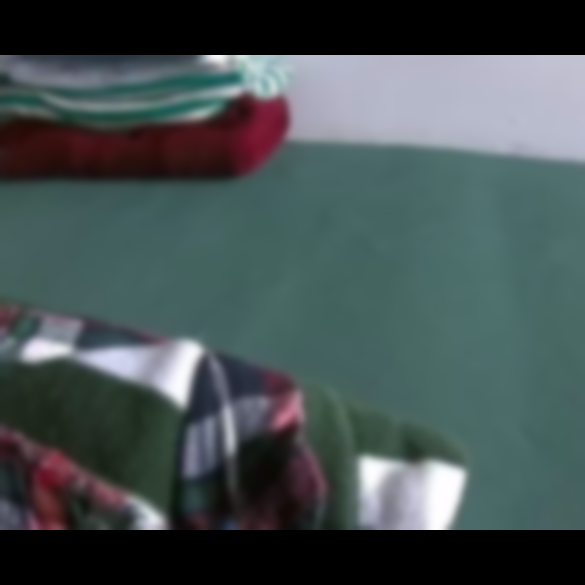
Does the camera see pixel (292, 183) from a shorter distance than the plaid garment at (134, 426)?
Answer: No.
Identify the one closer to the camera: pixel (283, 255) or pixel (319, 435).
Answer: Pixel (319, 435).
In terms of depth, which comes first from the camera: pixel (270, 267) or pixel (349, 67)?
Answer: Pixel (270, 267).
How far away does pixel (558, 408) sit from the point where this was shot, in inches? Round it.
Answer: ~11 inches.
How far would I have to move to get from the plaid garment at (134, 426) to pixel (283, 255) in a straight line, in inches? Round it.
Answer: ~11 inches.
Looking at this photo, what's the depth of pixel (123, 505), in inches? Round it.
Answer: ~6 inches.
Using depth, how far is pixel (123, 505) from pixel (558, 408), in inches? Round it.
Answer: ~8 inches.
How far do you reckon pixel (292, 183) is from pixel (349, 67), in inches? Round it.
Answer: ~7 inches.
